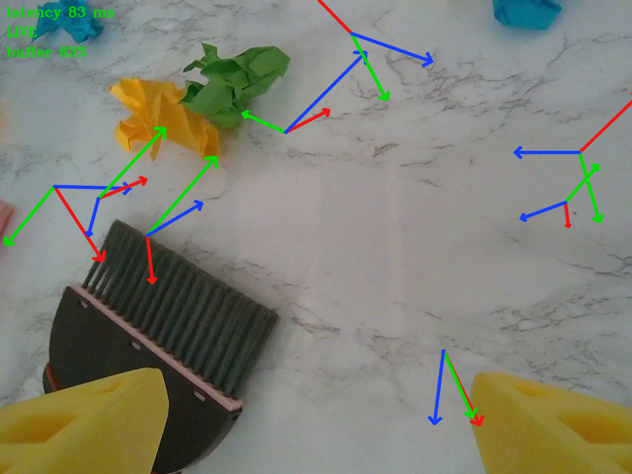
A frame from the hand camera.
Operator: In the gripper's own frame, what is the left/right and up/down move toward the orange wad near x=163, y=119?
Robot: Left by 10.5 centimetres, up by 3.8 centimetres.
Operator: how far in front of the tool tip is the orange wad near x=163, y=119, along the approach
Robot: 19.9 centimetres.
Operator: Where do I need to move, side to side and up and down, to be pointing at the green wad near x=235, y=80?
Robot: Left by 5.2 centimetres, up by 6.2 centimetres.
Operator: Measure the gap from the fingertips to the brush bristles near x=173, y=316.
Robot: 16.4 centimetres.
